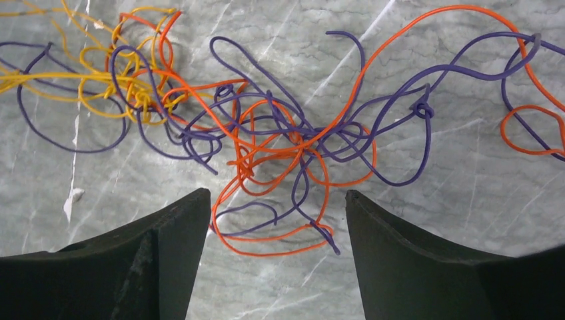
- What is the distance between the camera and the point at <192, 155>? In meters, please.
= 0.193
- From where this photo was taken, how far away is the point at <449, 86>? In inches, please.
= 6.5
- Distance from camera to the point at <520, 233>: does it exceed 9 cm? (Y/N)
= Y.
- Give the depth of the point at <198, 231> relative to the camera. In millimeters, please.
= 130
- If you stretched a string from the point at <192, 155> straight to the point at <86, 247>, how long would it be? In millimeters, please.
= 123
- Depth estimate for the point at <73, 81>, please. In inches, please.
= 7.9
